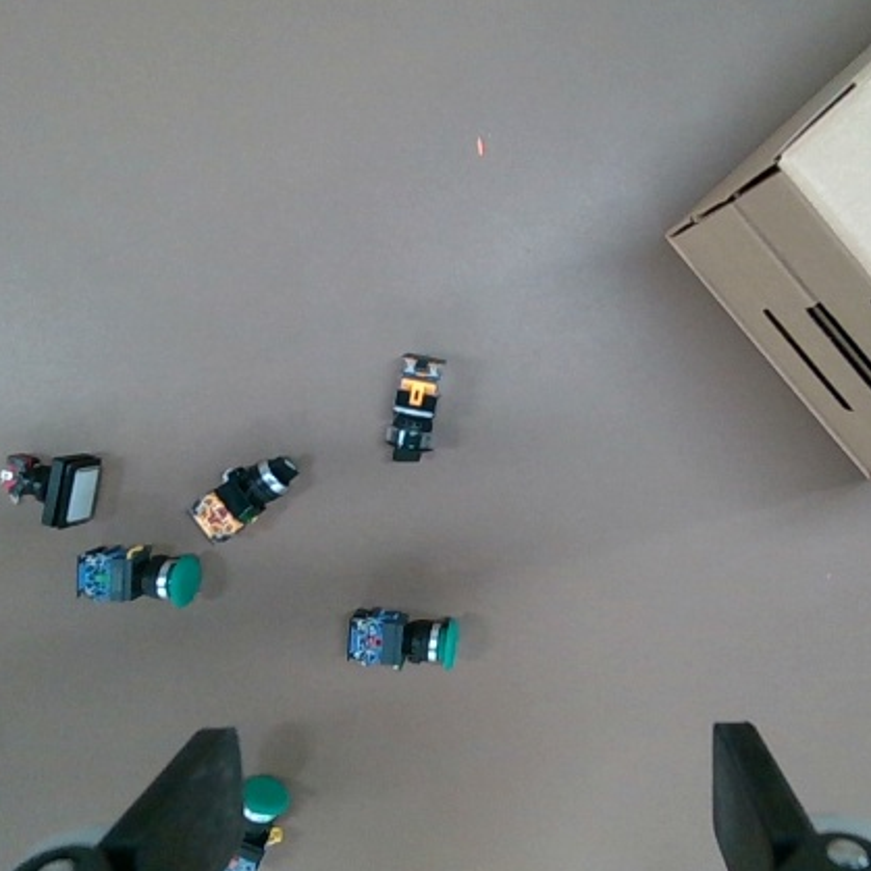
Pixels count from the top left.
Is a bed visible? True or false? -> false
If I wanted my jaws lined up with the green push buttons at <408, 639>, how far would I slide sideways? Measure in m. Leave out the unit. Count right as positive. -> -0.076
